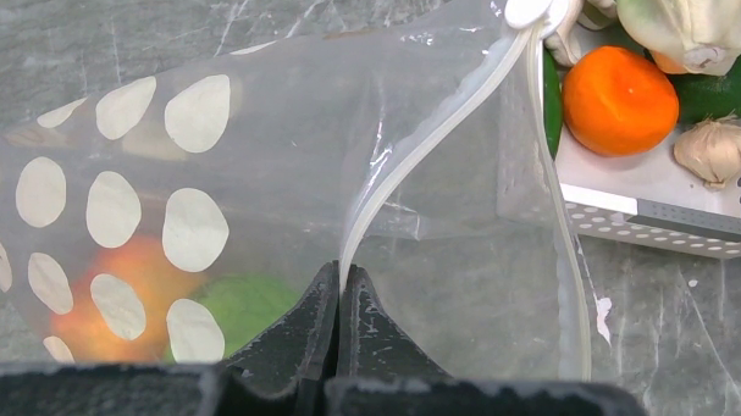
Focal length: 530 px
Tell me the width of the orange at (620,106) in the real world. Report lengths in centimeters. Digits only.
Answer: 8.1
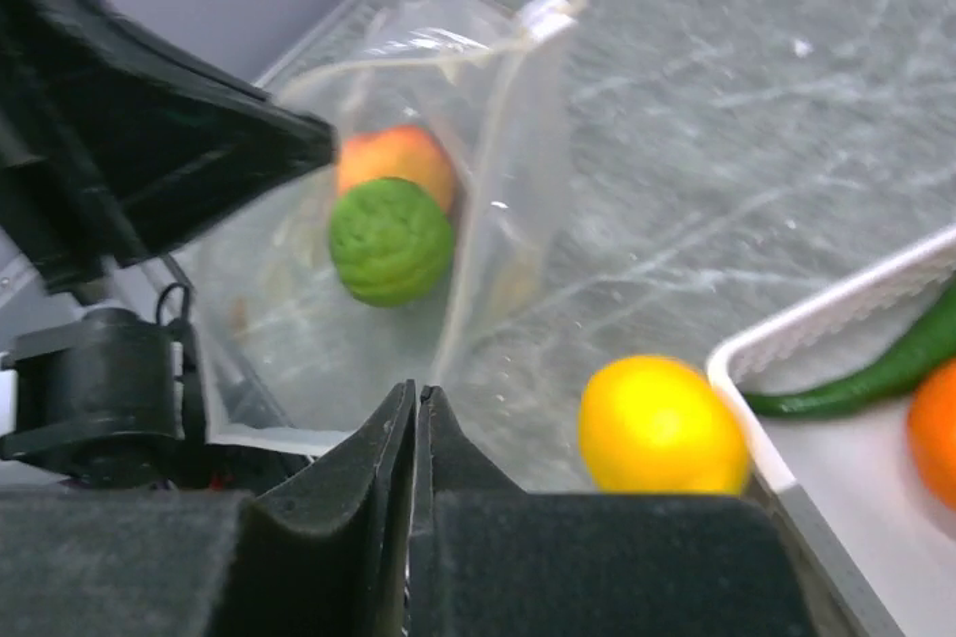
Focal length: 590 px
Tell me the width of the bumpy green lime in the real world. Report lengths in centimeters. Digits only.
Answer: 6.9
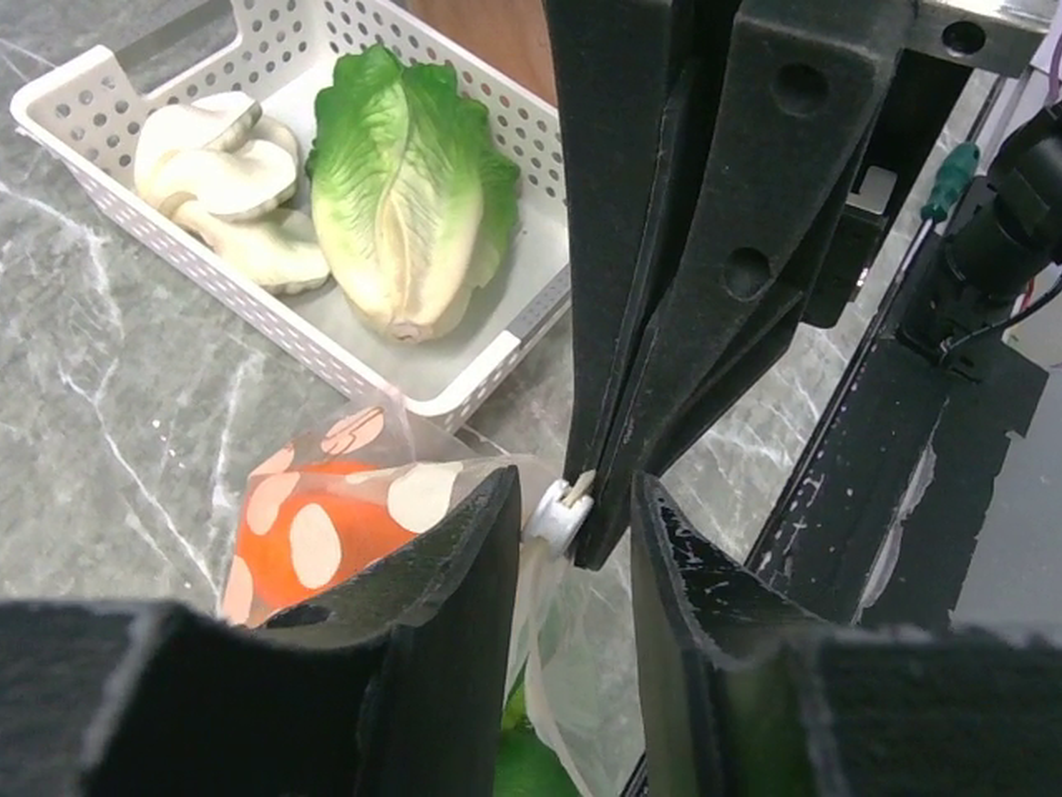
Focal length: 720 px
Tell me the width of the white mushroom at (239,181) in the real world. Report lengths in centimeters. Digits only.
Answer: 3.9
